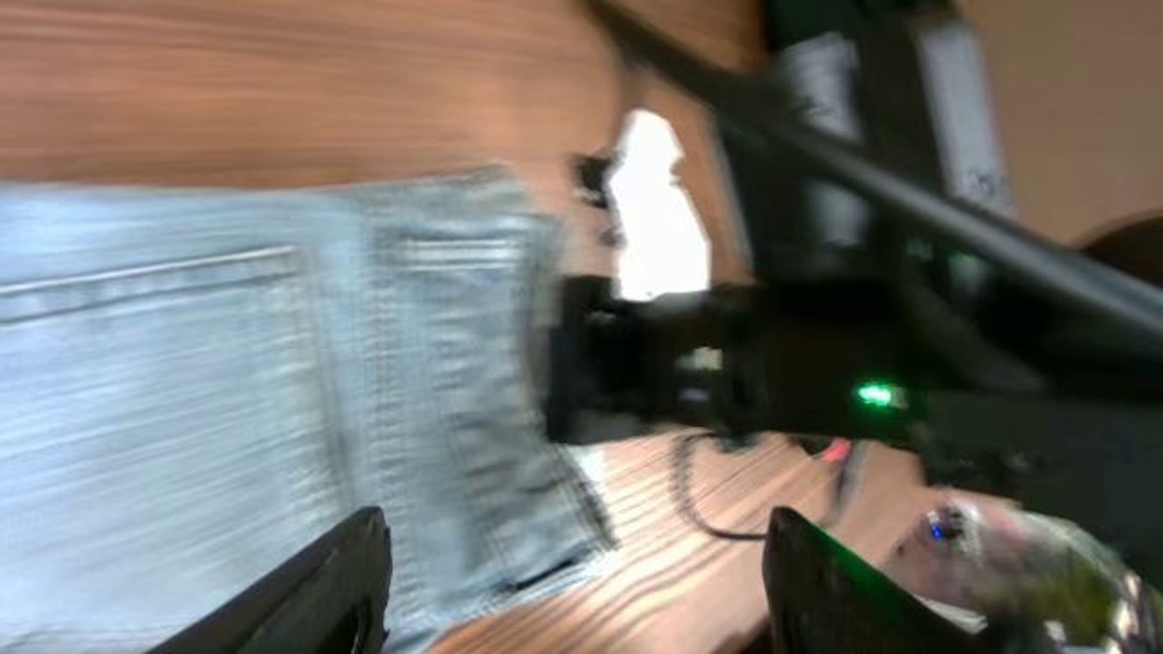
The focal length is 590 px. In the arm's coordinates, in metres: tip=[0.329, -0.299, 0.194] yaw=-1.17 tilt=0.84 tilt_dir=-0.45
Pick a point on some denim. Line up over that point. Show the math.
Denim: pixel (273, 362)
Spot straight below the gripper: (271, 423)
Error right in the picture ≈ -0.001 m
Error up in the picture ≈ 0.026 m
Picture right, in the arm's axes = (cos(yaw), sin(yaw)) = (cos(-1.17), sin(-1.17)) = (0.390, -0.921)
Picture up, in the arm's axes = (-sin(yaw), cos(yaw)) = (0.921, 0.390)
Move = error right * picture right + error up * picture up = -0.001 * (0.390, -0.921) + 0.026 * (0.921, 0.390) = (0.024, 0.011) m
New position = tip + move = (0.329, -0.299) + (0.024, 0.011) = (0.353, -0.288) m
Length of the move = sqrt(0.024^2 + 0.011^2) = 0.026 m
Lined up before moving (within 0.02 m)? 0.026 >= 0.02, so no
